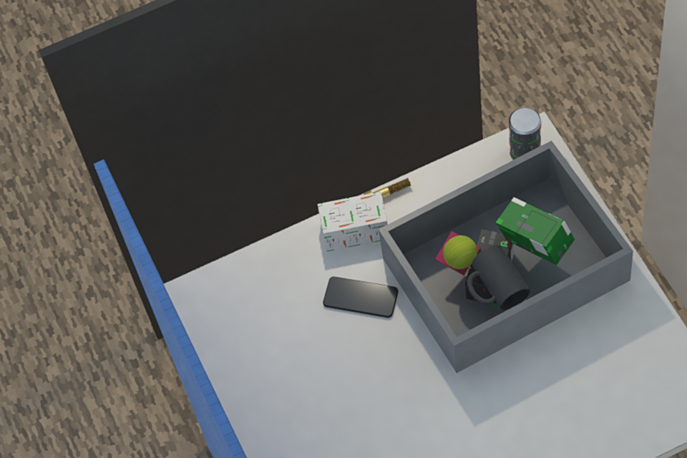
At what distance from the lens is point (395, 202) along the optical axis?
363.9 centimetres

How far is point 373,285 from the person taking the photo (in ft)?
11.603

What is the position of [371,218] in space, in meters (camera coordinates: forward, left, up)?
(3.538, -0.057, 0.021)

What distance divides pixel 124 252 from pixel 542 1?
4.910 ft

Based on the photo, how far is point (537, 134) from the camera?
357.3cm

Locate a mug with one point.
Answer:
(498, 278)

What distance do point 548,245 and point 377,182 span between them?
1.014 metres

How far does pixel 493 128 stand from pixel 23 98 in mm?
1306

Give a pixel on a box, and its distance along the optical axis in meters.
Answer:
[535, 230], 3.378 meters

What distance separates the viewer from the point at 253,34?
3.632 m

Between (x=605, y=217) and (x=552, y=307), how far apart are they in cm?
20.7

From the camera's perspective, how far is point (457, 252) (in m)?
3.404

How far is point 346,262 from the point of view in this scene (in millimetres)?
3578

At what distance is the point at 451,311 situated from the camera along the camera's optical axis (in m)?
3.495

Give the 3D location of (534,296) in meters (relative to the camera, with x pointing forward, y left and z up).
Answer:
(3.363, -0.367, -0.130)

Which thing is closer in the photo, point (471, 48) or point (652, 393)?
point (652, 393)

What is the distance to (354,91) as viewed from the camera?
3958 mm

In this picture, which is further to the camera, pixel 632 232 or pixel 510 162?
pixel 632 232

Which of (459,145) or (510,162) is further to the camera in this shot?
(459,145)
